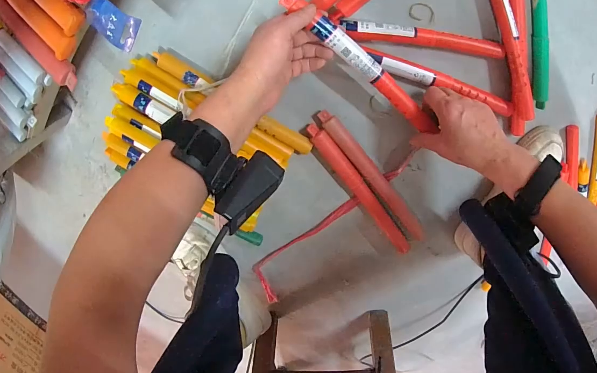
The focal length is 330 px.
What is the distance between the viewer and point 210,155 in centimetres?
23.7

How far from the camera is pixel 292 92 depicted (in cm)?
39.8

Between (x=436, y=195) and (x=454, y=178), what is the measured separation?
0.124ft

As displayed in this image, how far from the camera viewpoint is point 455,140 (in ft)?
0.98

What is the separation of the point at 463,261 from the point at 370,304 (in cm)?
18.9

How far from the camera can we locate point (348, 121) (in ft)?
1.31

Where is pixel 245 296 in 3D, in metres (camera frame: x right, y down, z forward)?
(-0.087, 0.171, 0.497)

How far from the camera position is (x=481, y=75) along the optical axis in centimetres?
35.4

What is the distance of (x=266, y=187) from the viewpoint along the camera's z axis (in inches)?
10.43

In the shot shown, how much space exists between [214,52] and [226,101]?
0.15m

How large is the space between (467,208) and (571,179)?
10.06 inches

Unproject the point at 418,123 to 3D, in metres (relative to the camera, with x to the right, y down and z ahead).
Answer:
(0.132, -0.071, 0.346)

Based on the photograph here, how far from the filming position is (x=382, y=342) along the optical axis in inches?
20.50

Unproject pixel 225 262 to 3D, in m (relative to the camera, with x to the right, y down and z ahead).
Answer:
(-0.086, 0.087, 0.370)

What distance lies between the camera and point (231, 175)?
0.839 ft

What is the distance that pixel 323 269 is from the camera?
53.3 cm

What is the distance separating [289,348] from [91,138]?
576 millimetres
